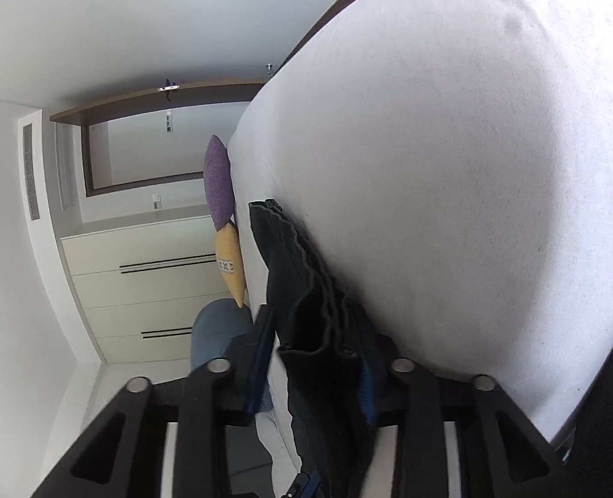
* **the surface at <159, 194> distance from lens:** 112.2 inches
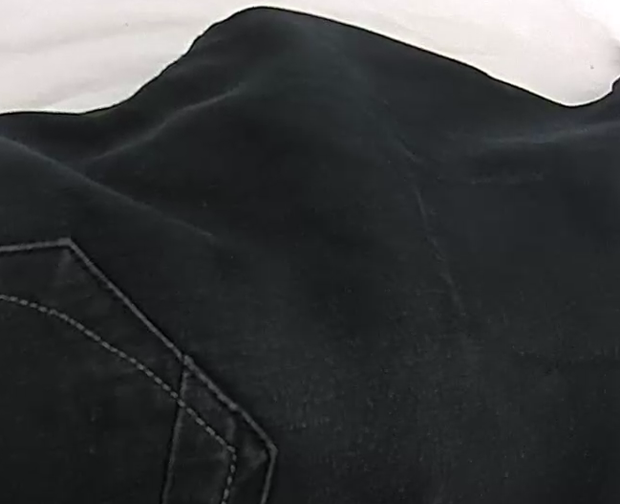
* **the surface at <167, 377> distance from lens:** 5.0 inches
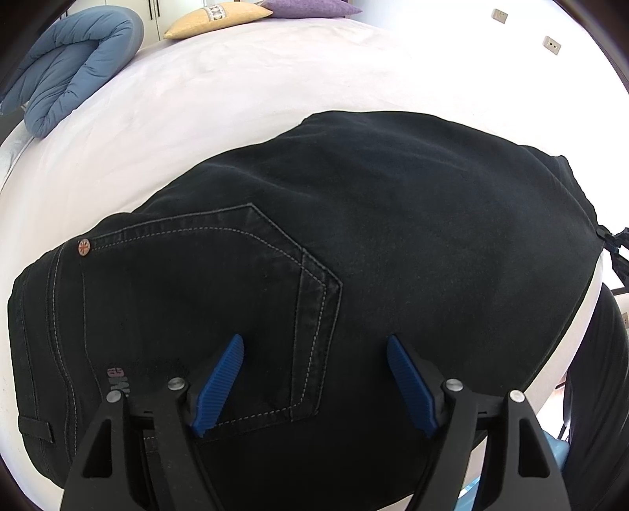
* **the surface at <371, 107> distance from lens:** 9.7 inches
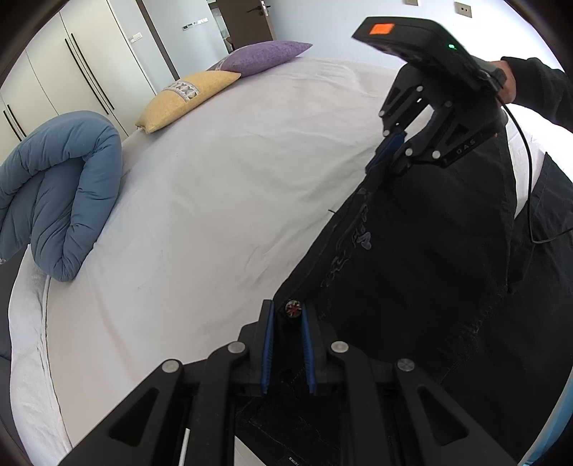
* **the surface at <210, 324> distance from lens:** 10.2 inches
